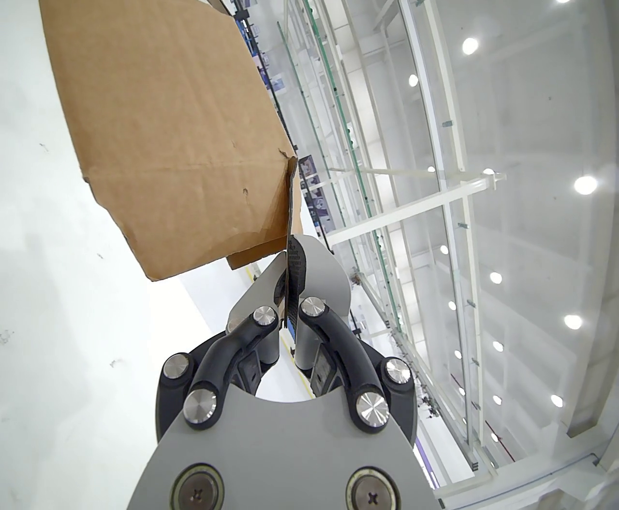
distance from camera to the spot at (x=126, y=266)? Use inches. 15.8 in.
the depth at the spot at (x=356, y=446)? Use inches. 2.1 in.
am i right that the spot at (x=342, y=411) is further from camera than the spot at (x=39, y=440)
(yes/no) No.
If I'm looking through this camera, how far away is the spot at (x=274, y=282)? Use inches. 4.4 in.
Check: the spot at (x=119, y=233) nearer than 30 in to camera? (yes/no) Yes.
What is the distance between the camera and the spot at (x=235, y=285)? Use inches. 98.8 in.
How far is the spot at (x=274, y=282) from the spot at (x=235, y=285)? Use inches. 98.4 in.
